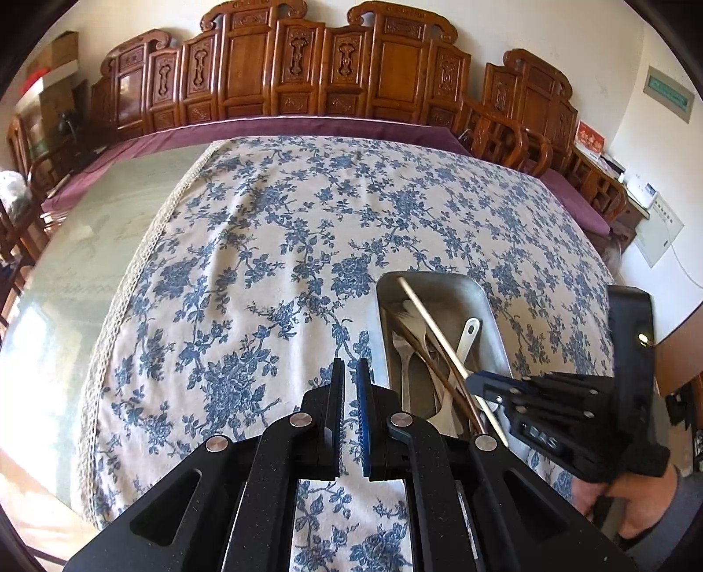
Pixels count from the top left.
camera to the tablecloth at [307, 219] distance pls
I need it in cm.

roughly 38.5 centimetres

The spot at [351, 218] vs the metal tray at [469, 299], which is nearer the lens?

the metal tray at [469, 299]

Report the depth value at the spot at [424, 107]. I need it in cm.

roughly 106.6 centimetres

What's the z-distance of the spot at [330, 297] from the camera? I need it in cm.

roughly 30.6 centimetres

